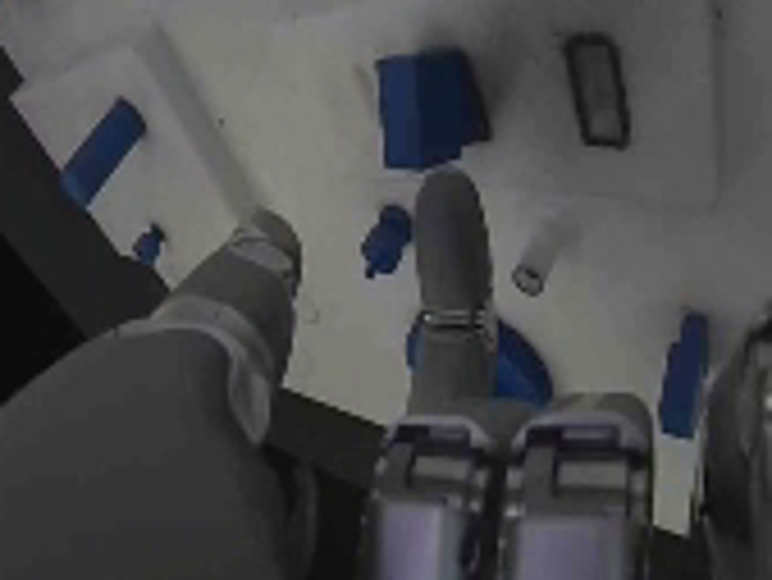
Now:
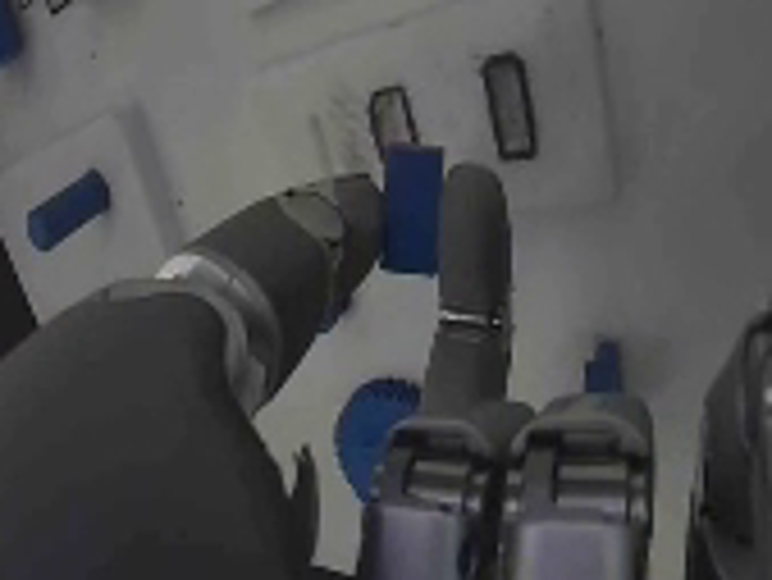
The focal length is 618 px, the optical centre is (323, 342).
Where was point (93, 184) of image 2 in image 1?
[125, 115]
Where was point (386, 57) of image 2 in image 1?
[443, 17]
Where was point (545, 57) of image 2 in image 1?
[645, 40]
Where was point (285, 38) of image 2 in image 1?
out of view
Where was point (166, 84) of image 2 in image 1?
[186, 9]
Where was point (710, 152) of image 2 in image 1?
out of view
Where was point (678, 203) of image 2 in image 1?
out of view
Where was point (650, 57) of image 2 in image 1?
out of view
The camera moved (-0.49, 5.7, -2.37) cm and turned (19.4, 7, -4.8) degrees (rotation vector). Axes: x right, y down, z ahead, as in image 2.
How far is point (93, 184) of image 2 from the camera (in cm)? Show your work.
Match in image 1: (125, 115)
Lens distortion: too large to triangulate
Depth by eye ≈ 26.1 cm
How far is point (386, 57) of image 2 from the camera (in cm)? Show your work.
Match in image 1: (443, 17)
Lens distortion: too large to triangulate
Depth by eye ≈ 17.4 cm
